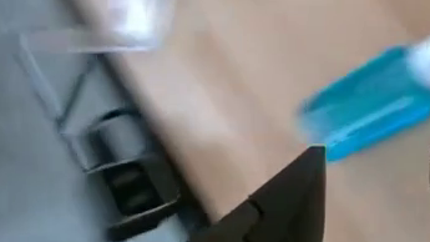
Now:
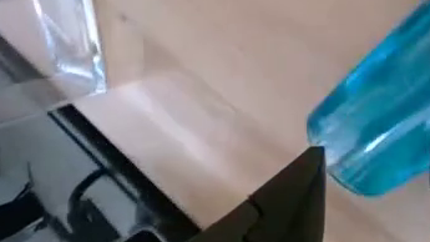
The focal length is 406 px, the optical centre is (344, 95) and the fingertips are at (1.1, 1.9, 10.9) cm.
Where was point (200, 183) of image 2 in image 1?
[204, 139]
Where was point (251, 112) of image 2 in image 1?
[259, 95]
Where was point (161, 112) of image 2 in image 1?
[192, 81]
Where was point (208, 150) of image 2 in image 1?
[219, 115]
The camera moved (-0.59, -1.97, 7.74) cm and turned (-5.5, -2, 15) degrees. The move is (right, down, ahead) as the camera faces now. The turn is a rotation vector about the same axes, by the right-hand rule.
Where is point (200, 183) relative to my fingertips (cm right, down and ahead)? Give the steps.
In image 1: (204, 139)
Lens distortion: small
Corrected for the turn = (204, 139) rotated by (5.5, 2, -15) degrees = (232, 132)
Disparity in y = 132 − 183 = -51 px
Pixels from centre = 132 − 95 = 37 px
Depth = (focal length × move down − pixels from centre × move ahead) ÷ disparity = (406 × (-1.97) − 37 × 7.74) ÷ (-51) = (-799.82 − 286.38) ÷ (-51) = -1086.2 ÷ (-51) = 21.3 cm
Right of the camera = (x − centre x) × depth ÷ focal length = (200 − 344) × 21.3 ÷ 406 = -7.6 cm
Down from the camera = (y − centre y) × depth ÷ focal length = (183 − 95) × 21.3 ÷ 406 = 4.6 cm
From the fingertips = (right, down, depth) − fingertips = (-7.6, 4.6, 21.3) − (1.1, 1.9, 10.9) = (-8.7, 2.7, 10.4) cm
Between the fingers? no
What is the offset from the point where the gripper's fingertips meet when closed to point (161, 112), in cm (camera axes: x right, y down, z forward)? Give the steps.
In image 1: (192, 81)
Lens distortion: small
Corrected for the turn = (192, 81) rotated by (5.5, 2, -15) degrees = (204, 80)
Disparity in x = 204 − 161 = 43 px
Pixels from centre = 204 − 344 = -140 px
Depth = (focal length × move right − pixels from centre × move ahead) ÷ disparity = (406 × (-0.59) − (-140) × 7.74) ÷ 43 = (-239.54 − (-1083.6)) ÷ 43 = 844.06 ÷ 43 = 19.6 cm
Right of the camera = (x − centre x) × depth ÷ focal length = (161 − 344) × 19.6 ÷ 406 = -8.8 cm
Down from the camera = (y − centre y) × depth ÷ focal length = (112 − 95) × 19.6 ÷ 406 = 0.8 cm
From the fingertips = (right, down, depth) − fingertips = (-8.8, 0.8, 19.6) − (1.1, 1.9, 10.9) = (-9.9, -1.1, 8.7) cm
Between the fingers? no
